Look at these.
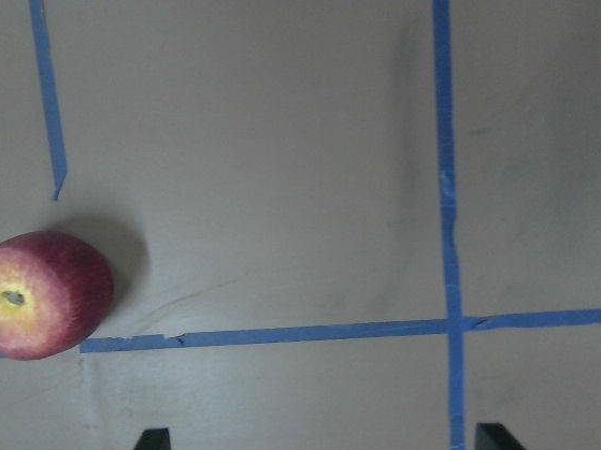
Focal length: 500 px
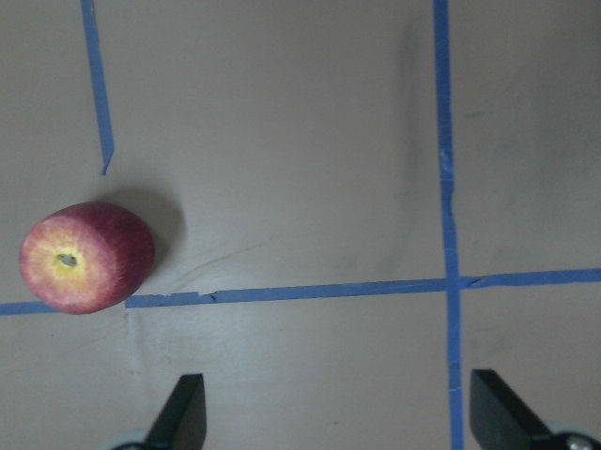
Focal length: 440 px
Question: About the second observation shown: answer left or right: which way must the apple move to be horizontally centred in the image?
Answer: right

